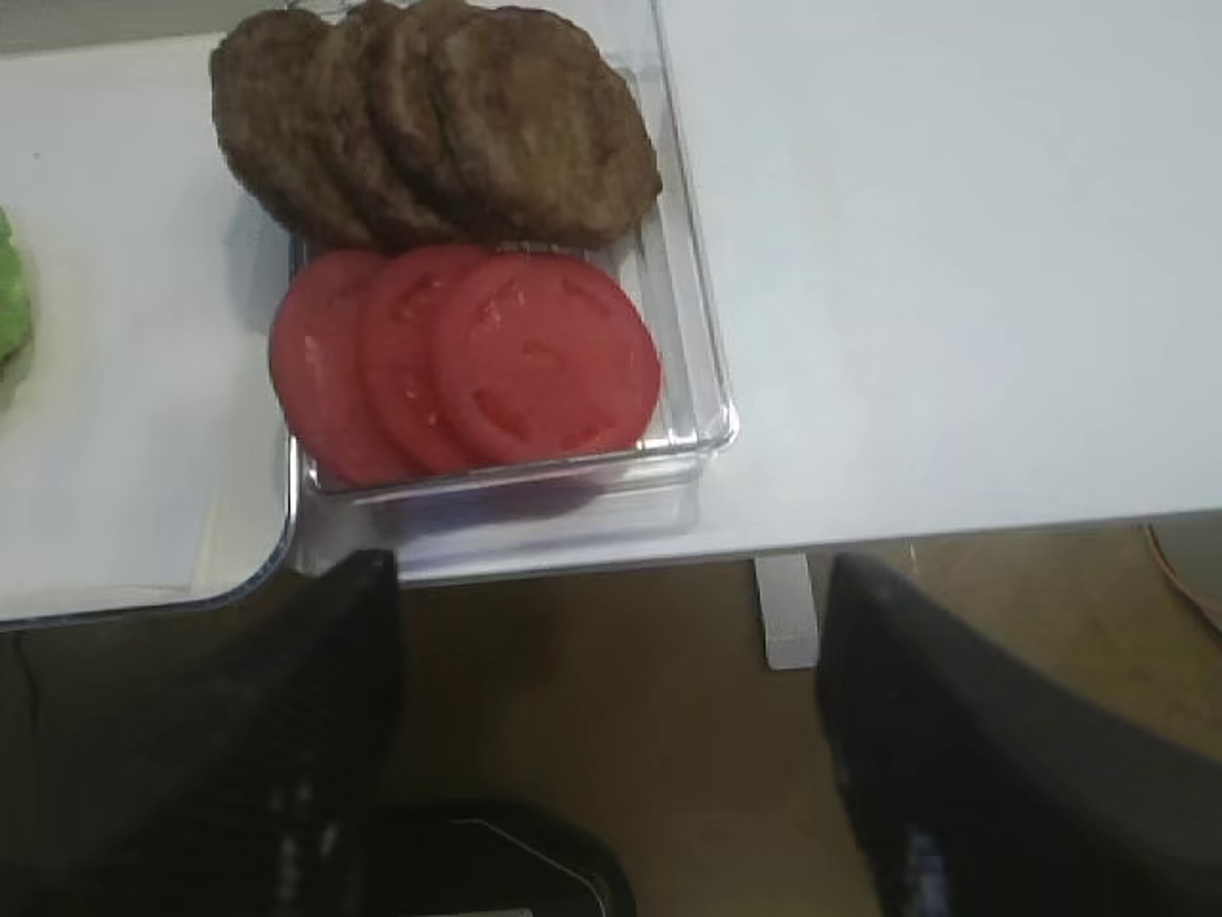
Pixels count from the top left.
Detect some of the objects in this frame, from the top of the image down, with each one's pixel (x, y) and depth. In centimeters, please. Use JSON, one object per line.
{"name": "brown meat patty", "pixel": [403, 113], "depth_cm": 29.8}
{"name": "brown meat patty", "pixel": [262, 117], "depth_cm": 28.4}
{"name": "brown meat patty", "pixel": [537, 125], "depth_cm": 31.6}
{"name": "brown meat patty", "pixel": [344, 136], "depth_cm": 29.7}
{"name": "clear plastic tray", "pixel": [661, 266], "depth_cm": 34.7}
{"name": "red tomato slice", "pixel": [314, 352], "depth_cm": 27.6}
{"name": "red tomato slice", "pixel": [537, 356], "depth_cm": 30.7}
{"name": "red tomato slice", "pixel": [398, 362], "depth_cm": 28.7}
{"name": "white tray", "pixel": [144, 461], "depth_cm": 32.7}

